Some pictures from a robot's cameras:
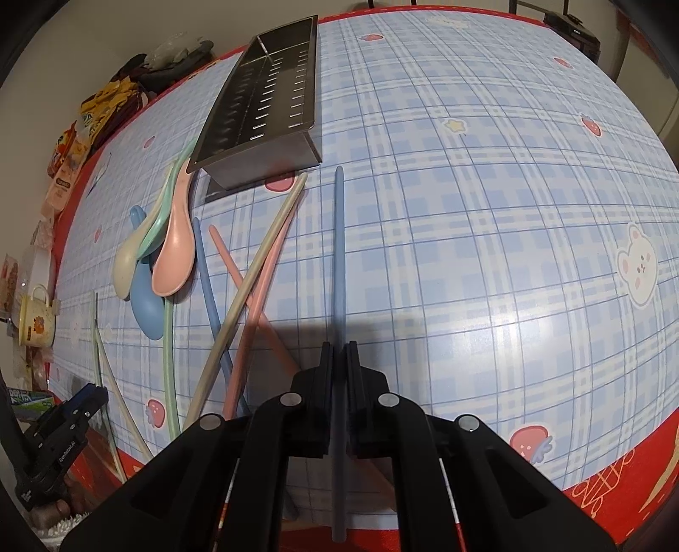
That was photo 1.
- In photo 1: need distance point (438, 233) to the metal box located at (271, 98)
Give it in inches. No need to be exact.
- 9 in
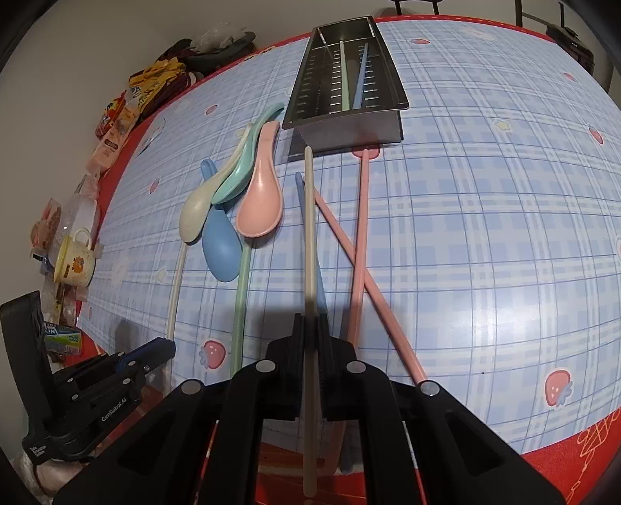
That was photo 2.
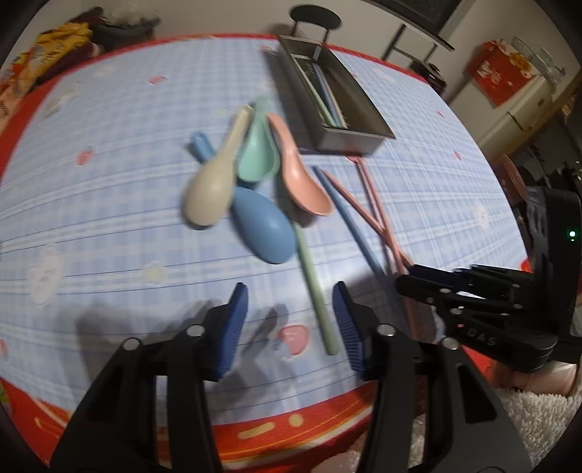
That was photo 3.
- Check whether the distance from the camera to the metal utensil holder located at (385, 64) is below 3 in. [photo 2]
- No
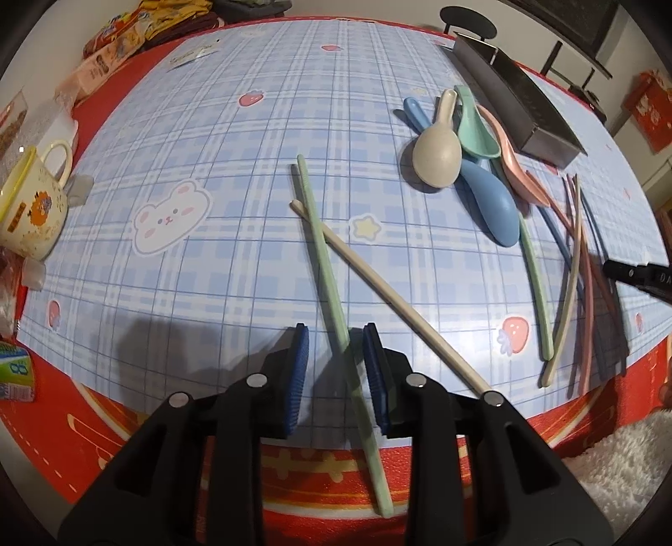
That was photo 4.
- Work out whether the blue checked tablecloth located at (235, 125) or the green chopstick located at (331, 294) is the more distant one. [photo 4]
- The blue checked tablecloth
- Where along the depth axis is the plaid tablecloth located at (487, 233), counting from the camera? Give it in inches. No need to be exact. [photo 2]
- 5 in
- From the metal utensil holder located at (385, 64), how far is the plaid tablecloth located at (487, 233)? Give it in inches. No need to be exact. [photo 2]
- 7 in
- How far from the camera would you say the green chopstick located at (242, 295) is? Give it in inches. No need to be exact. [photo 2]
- 7 in
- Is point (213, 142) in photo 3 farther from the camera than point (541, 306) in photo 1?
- Yes
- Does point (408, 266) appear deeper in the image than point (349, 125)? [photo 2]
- No
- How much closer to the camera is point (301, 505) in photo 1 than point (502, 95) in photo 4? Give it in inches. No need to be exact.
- 3 in
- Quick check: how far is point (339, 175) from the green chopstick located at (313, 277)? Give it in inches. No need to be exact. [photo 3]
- 5 in
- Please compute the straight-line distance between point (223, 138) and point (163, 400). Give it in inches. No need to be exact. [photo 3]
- 10 in
